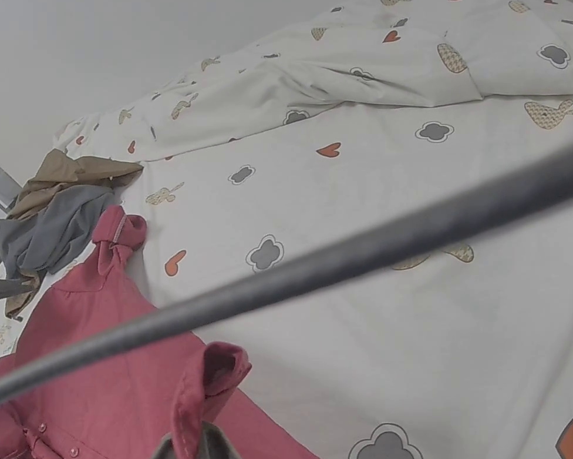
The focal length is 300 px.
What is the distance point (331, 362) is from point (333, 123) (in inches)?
14.72

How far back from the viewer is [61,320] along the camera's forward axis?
36.9 cm

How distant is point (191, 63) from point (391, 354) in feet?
3.658

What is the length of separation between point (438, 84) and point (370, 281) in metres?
0.298

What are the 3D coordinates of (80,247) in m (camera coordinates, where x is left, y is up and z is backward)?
(0.431, -0.027, -0.545)

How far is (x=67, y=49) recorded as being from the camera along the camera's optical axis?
0.965 m

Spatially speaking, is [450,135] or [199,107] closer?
[450,135]

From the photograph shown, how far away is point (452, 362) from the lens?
19.8cm

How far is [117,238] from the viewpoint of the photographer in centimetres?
41.4

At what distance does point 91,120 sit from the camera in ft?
3.531

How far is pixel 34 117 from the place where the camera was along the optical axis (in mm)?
1237

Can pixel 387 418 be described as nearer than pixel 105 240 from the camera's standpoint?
Yes

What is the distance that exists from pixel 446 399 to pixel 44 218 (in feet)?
2.314

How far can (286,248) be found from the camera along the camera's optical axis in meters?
0.336

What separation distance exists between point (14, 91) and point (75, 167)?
1190mm

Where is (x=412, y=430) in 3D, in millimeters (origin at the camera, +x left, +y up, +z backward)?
(-91, -126, -177)

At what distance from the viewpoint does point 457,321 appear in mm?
218

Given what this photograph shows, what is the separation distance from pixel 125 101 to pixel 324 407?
1346 mm

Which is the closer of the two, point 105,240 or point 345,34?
point 105,240

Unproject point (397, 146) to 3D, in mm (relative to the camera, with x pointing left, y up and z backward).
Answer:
(-141, 105, -390)

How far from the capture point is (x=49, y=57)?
988 mm

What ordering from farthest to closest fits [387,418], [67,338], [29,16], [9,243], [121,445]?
1. [29,16]
2. [9,243]
3. [67,338]
4. [121,445]
5. [387,418]

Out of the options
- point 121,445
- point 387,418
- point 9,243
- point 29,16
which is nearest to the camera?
point 387,418
